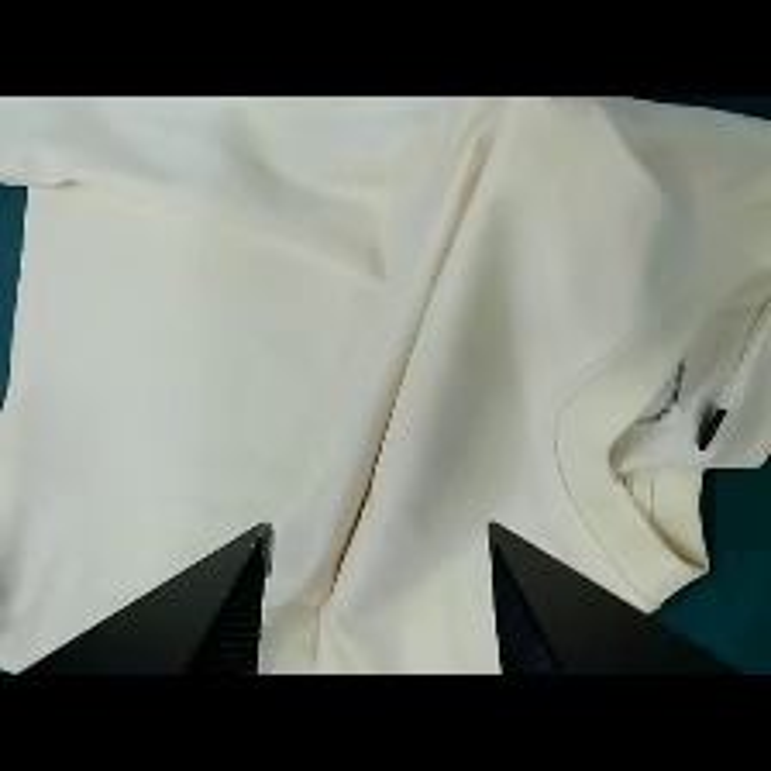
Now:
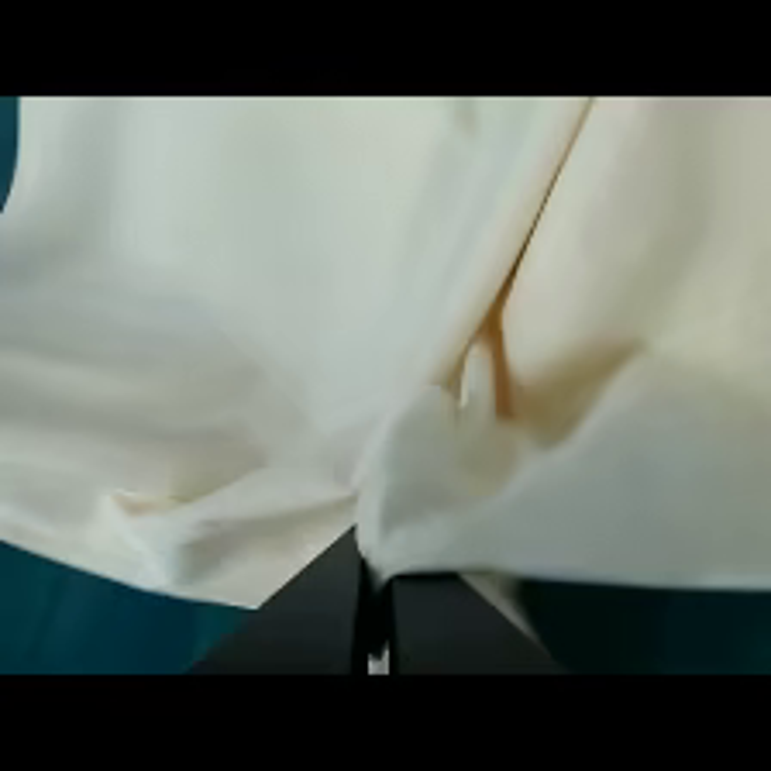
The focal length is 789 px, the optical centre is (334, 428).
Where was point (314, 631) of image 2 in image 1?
on the gripper
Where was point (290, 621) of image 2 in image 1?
on the gripper
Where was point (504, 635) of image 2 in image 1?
on the gripper
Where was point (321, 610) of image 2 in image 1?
on the gripper
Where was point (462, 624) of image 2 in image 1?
on the gripper
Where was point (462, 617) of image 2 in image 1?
on the gripper
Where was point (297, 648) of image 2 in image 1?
on the gripper
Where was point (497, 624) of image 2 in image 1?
on the gripper
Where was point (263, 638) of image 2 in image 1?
on the gripper
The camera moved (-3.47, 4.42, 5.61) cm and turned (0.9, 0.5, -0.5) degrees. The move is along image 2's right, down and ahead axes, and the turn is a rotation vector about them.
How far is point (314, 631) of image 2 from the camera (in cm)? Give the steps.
Match in image 1: it moves with the camera, so can't triangulate
Depth by eye ~ 11.5 cm
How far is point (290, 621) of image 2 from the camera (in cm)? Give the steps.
Match in image 1: it moves with the camera, so can't triangulate
Depth by eye ~ 11.8 cm
